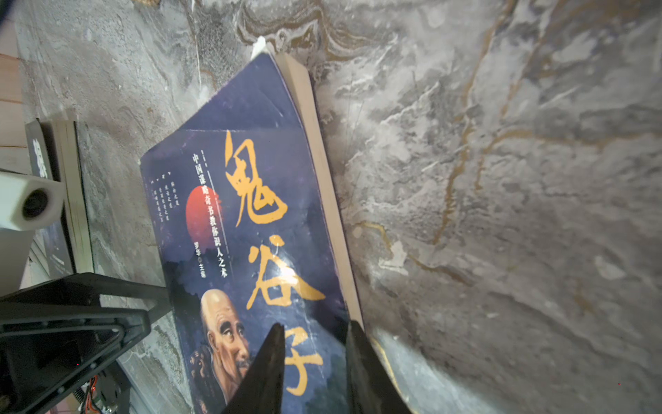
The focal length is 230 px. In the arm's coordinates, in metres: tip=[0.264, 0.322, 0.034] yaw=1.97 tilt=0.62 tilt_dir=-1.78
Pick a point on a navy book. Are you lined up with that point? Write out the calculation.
Navy book: pixel (242, 203)
Where the gripper would land if lowered straight down: (328, 327)
Error right in the image ≈ -0.047 m
Error up in the image ≈ 0.047 m
Image right, in the arm's axes = (cos(yaw), sin(yaw)) = (cos(1.97), sin(1.97)) = (-0.389, 0.921)
Image up, in the arm's axes = (-sin(yaw), cos(yaw)) = (-0.921, -0.389)
Move = error right * image right + error up * image up = -0.047 * (-0.389, 0.921) + 0.047 * (-0.921, -0.389) = (-0.025, -0.062) m
New position = tip + move = (0.264, 0.322) + (-0.025, -0.062) = (0.239, 0.260) m
Distance to move = sqrt((-0.025)^2 + (-0.062)^2) = 0.067 m
Lined up (within 0.02 m)? 0.067 >= 0.02, so no
